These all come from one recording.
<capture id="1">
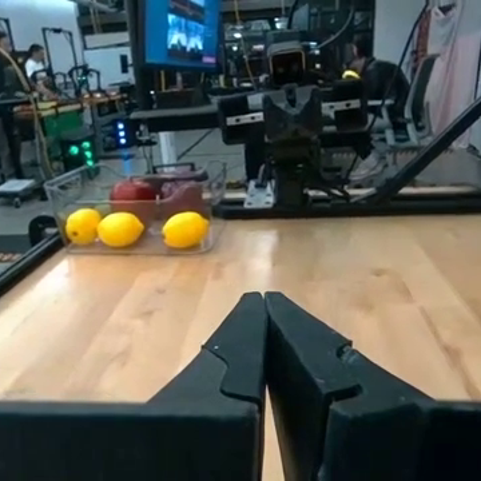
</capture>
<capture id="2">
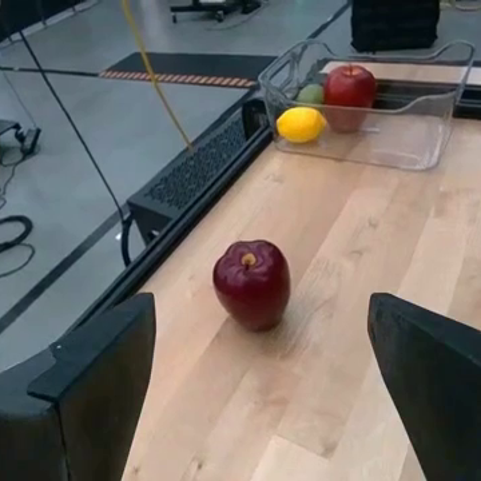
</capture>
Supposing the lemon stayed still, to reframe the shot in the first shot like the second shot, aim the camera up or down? Down
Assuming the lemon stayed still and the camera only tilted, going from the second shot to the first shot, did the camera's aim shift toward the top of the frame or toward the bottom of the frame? Toward the top of the frame
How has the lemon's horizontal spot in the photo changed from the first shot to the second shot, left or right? Right
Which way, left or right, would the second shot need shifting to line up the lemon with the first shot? Left
